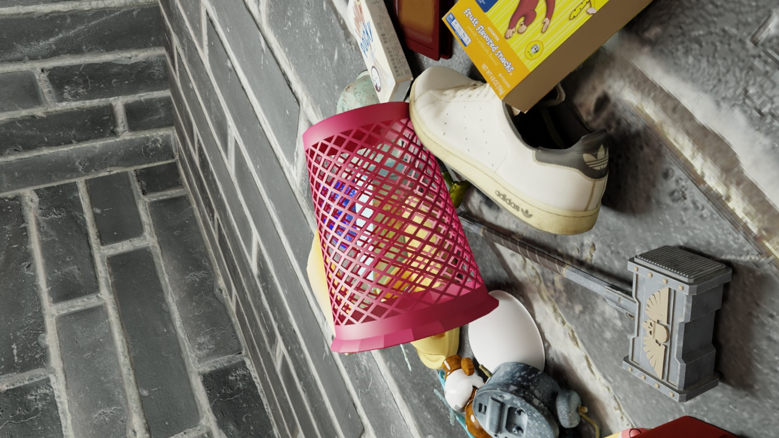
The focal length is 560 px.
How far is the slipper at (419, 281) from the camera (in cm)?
73.4
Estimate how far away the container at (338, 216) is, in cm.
90.5
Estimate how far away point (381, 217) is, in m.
0.74
